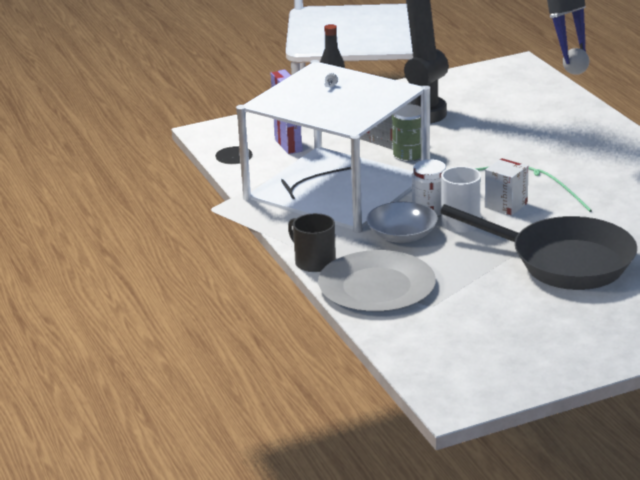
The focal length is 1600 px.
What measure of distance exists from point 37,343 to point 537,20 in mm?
2827

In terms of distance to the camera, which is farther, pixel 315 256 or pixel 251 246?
pixel 251 246

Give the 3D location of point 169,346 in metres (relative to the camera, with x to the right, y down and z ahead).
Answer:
(-0.420, 0.297, 4.451)

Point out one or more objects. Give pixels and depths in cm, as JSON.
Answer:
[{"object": "pan", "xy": [565, 248], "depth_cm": 321.5}]

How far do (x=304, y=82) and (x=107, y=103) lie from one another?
100.74 inches

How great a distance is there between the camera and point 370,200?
3.415 metres

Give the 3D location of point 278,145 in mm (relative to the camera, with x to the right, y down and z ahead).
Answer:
(-96, -218, 3684)

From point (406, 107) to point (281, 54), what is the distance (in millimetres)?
2713

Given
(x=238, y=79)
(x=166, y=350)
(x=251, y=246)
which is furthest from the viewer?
(x=238, y=79)

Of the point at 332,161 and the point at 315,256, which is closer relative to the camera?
the point at 315,256

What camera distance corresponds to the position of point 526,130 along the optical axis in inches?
145.83

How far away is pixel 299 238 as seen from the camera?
10.347 ft

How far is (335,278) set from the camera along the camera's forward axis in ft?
10.285

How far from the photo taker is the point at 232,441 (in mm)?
4056

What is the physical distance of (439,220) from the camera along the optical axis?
131.66 inches

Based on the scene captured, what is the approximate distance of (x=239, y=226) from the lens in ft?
16.529

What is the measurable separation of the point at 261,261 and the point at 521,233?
1746 millimetres

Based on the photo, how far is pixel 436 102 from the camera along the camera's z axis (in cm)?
375.9
